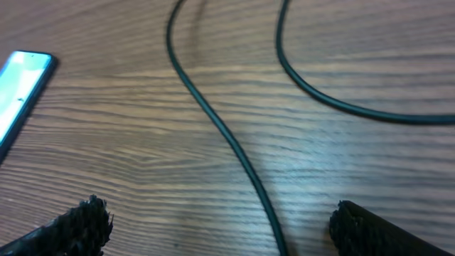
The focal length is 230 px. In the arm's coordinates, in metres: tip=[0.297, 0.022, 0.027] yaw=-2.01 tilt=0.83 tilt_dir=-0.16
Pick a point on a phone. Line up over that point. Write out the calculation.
Phone: pixel (29, 67)
Going straight down, the gripper lands at: (245, 212)
Gap right in the picture: about -0.227 m
Gap up in the picture: about 0.138 m
Picture right, in the arm's axes = (cos(yaw), sin(yaw)) = (cos(-2.01), sin(-2.01)) = (-0.425, -0.905)
Picture up, in the arm's axes = (-sin(yaw), cos(yaw)) = (0.905, -0.425)
Move = gap right * picture right + gap up * picture up = -0.227 * (-0.425, -0.905) + 0.138 * (0.905, -0.425) = (0.221, 0.147) m
New position = tip + move = (0.297, 0.022) + (0.221, 0.147) = (0.518, 0.169) m
Length of the move = sqrt(0.221^2 + 0.147^2) = 0.265 m
Lined up to begin with (within 0.02 m)? 0.265 >= 0.02, so no
